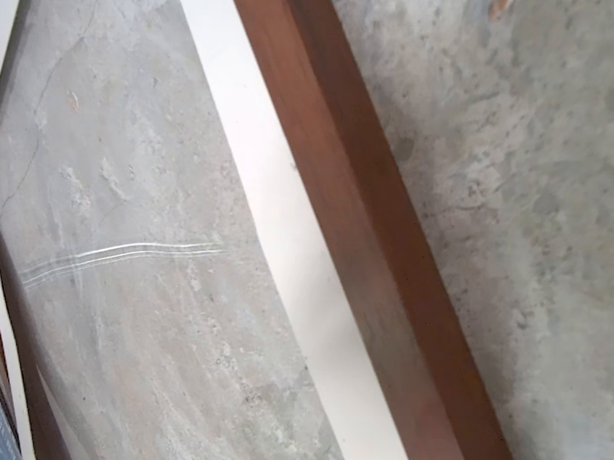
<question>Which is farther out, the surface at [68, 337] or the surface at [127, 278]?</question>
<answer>the surface at [68, 337]</answer>
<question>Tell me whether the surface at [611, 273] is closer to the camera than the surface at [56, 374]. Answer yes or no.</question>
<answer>yes</answer>
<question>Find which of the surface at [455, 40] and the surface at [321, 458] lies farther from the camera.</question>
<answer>the surface at [321, 458]</answer>
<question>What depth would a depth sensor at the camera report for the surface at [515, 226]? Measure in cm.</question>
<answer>roughly 9.2 cm</answer>
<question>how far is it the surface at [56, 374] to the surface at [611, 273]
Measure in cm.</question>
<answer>roughly 32.2 cm</answer>
